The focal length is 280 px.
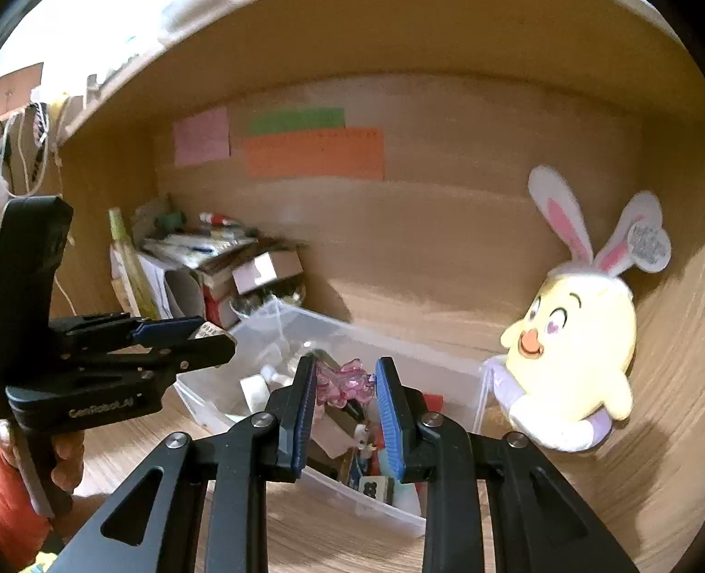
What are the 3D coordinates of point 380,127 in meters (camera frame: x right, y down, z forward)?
(0.033, -0.184, 0.288)

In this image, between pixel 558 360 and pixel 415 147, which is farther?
pixel 415 147

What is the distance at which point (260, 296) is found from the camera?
369 millimetres

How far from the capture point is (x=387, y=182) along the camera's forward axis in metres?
0.318

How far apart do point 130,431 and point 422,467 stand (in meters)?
0.347

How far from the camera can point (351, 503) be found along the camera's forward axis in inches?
6.29

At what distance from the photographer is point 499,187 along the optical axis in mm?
270

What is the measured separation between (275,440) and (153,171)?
607mm

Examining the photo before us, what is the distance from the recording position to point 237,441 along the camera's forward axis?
63 millimetres

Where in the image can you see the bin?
(202, 396)

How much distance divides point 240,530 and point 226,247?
344 mm

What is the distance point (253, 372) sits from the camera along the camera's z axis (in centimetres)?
31.1

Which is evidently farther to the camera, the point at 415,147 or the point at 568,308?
the point at 415,147

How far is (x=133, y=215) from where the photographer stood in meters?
0.360

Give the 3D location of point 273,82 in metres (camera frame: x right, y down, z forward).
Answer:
(-0.095, -0.253, 0.273)

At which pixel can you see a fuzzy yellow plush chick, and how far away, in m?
(573, 350), 0.176 m

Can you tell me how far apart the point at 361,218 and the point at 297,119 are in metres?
0.157

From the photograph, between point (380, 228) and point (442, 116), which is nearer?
point (442, 116)

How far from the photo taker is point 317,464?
0.679 ft
